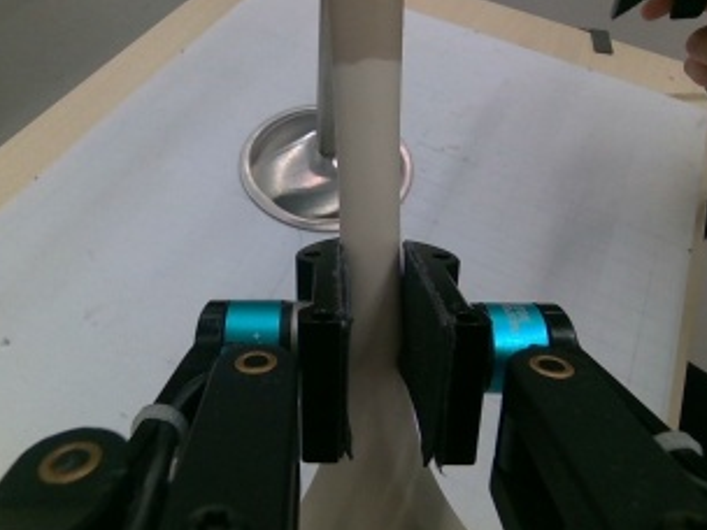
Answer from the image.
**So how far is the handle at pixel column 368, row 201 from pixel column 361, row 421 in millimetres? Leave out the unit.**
45

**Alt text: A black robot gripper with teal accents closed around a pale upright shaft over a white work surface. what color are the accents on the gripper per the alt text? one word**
Teal

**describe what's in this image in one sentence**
A black two-jaw gripper with teal parts holds a pale shaft that flares out at the bottom, above a white-covered table with a shiny round metal object on it and part of a person's hand at the top right.

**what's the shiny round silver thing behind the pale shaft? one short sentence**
It's a round, shallow metal piece with a raised rim, and a metal rod meets it near the middle.

